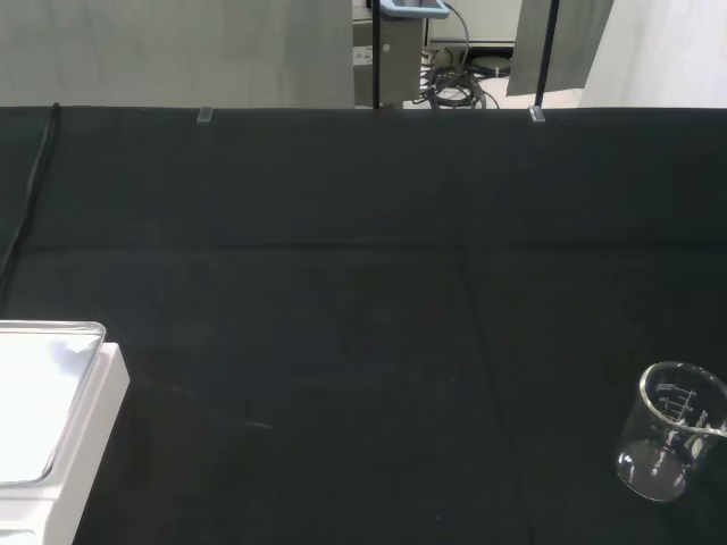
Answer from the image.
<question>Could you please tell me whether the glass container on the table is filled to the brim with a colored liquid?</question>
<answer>No, the glass container looks empty.</answer>
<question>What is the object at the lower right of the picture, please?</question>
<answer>A clear glass beaker</answer>
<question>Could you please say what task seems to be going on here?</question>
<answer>It looks like a setup for a lab task, perhaps weighing something, though no action is clearly under way.</answer>
<question>How far back from the lens is the spot at 316,260 (centimeters)? Return JSON.</question>
<answer>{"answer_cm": 79.6}</answer>
